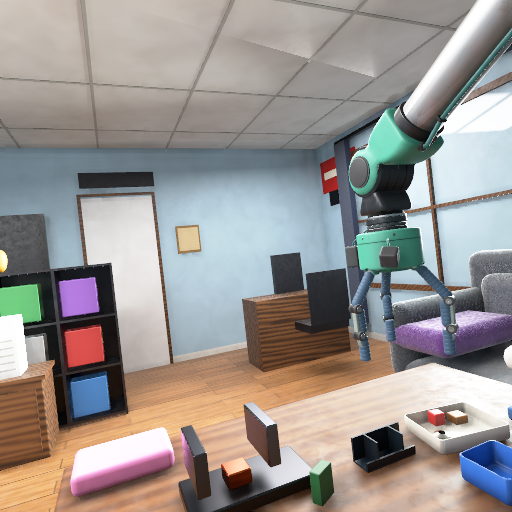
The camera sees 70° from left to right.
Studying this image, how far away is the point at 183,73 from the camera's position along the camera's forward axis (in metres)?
2.86

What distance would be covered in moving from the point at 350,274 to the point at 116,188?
3.13m

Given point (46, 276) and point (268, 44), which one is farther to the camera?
point (46, 276)

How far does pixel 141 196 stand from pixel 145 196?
0.05 metres

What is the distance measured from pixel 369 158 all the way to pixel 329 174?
4.76 m

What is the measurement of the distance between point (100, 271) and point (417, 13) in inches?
126.66

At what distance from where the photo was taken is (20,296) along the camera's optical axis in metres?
2.91

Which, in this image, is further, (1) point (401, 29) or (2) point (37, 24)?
(1) point (401, 29)

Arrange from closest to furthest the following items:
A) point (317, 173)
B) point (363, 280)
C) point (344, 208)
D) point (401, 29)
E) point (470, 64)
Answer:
point (470, 64)
point (363, 280)
point (401, 29)
point (344, 208)
point (317, 173)

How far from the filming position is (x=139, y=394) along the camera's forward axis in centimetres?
357.0

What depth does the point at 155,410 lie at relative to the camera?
10.265 feet

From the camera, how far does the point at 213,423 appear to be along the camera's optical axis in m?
2.76

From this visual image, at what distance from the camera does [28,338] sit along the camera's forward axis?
9.582 feet

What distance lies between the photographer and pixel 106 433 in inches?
109.84

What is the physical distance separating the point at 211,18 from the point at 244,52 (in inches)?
18.01

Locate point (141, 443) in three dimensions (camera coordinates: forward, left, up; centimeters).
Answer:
(89.1, 27.9, -45.6)

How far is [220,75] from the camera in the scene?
9.707 feet

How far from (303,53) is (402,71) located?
1063 mm

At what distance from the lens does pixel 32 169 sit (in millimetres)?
4089

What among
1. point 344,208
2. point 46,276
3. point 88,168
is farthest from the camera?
point 344,208

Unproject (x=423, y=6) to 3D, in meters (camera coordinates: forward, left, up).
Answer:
(2.364, -1.082, 1.612)

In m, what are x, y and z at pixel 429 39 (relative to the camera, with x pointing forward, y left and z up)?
(2.760, -1.309, 1.633)

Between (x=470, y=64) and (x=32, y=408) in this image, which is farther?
(x=32, y=408)
